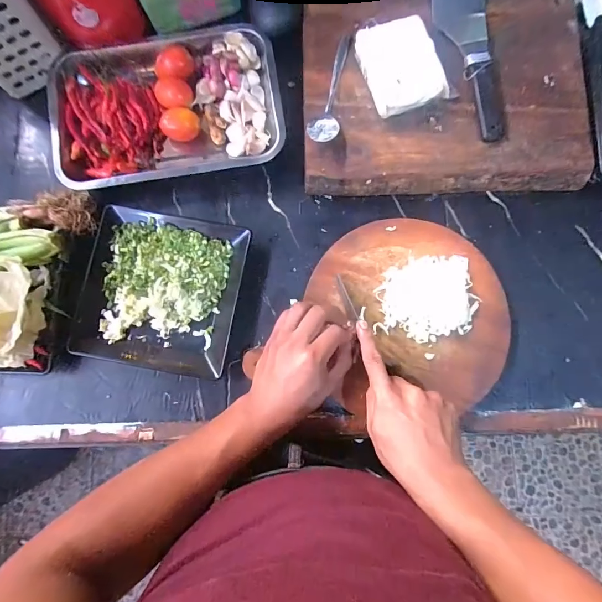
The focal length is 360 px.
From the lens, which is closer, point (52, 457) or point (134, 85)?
point (134, 85)

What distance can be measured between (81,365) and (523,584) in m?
0.51

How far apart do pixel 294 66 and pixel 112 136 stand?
27.3 centimetres

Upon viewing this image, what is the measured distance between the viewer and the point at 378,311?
17.92 inches

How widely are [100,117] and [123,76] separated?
0.07m

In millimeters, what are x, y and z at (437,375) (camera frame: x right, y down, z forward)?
(168, 92, 442)

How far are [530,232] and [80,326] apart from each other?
0.61 meters

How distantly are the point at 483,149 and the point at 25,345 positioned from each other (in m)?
0.63

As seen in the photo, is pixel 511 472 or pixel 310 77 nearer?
pixel 310 77

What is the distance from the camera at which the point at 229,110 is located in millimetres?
497

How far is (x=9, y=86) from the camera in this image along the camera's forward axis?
49.4 centimetres

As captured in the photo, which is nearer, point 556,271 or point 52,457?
point 556,271

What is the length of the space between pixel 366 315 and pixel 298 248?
128 millimetres

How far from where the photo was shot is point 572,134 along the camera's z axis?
46.4cm

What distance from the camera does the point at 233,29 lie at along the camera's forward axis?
0.51 metres

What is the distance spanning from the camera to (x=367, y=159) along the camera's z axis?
1.544ft

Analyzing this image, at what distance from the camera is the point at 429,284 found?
1.494ft

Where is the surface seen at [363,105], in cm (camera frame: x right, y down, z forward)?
(8.3, -26.2, 48.0)

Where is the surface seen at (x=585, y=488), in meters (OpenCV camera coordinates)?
(0.938, 0.617, 1.181)

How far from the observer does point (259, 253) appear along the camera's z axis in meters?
0.47

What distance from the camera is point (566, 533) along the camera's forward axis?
3.803 feet
